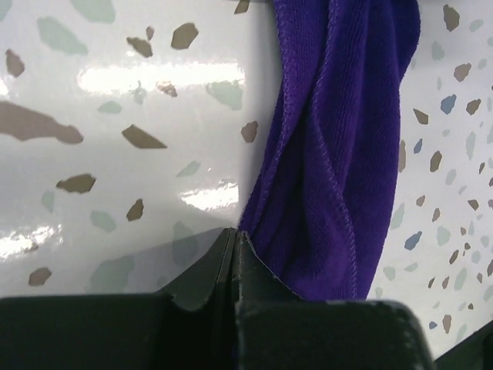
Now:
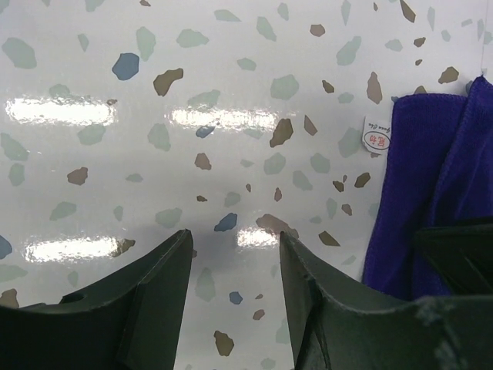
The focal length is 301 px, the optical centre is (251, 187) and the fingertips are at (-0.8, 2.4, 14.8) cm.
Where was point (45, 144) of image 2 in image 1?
out of view
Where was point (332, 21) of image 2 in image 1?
out of view
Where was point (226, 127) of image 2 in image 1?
out of view
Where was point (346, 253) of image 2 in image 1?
[182, 160]
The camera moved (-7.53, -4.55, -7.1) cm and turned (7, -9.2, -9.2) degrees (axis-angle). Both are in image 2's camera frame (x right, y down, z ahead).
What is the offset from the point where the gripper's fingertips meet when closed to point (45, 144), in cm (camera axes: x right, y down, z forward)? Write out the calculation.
In image 1: out of view, so can't triangulate
Depth: about 15.3 cm
Right of the camera = (x - centre x) * depth / focal length = (45 - 251) * 15.3 / 301 = -10.5 cm
Down from the camera = (y - centre y) * depth / focal length = (144 - 187) * 15.3 / 301 = -2.2 cm
From the fingertips = (right, down, depth) - fingertips = (-10.5, -2.2, 15.3) - (-0.8, 2.4, 14.8) = (-9.7, -4.6, 0.5) cm
Would the fingertips close on that exact spot? no
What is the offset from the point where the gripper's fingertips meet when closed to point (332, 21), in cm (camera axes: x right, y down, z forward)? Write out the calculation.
In image 1: out of view, so can't triangulate
Depth: about 19.0 cm
Right of the camera = (x - centre x) * depth / focal length = (332 - 251) * 19.0 / 301 = 5.1 cm
Down from the camera = (y - centre y) * depth / focal length = (21 - 187) * 19.0 / 301 = -10.5 cm
From the fingertips = (right, down, depth) - fingertips = (5.1, -10.5, 19.0) - (-0.8, 2.4, 14.8) = (5.9, -12.9, 4.2) cm
Would the fingertips close on that exact spot? no
